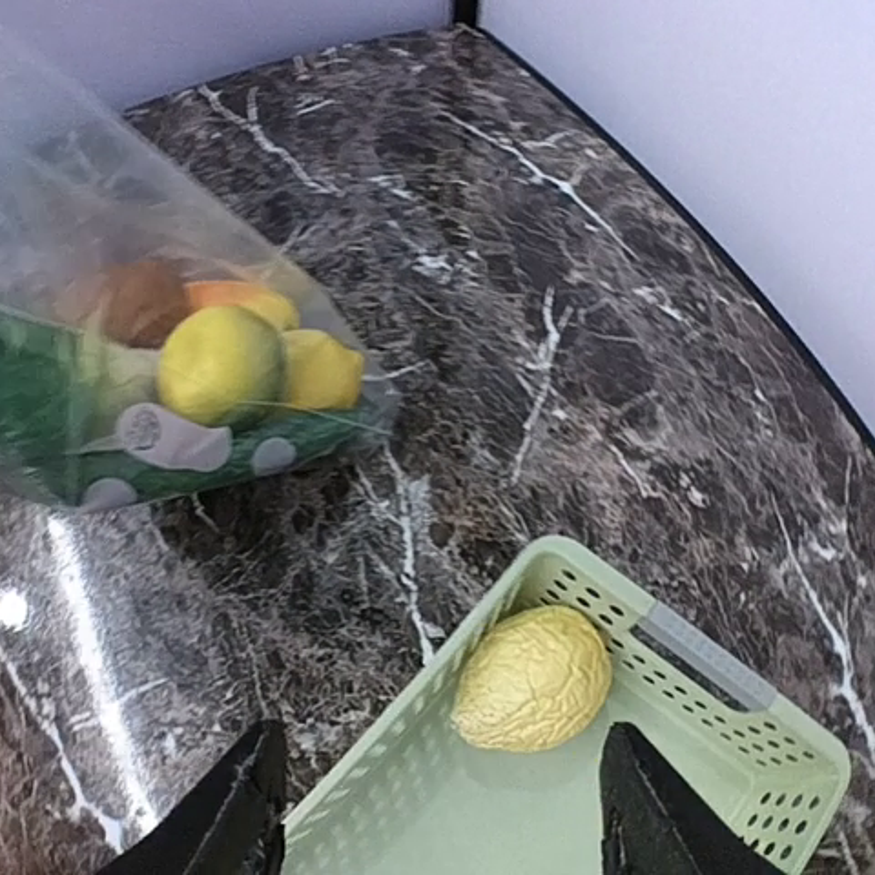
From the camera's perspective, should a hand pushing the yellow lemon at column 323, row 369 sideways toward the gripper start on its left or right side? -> left
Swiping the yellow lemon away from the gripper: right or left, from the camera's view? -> left
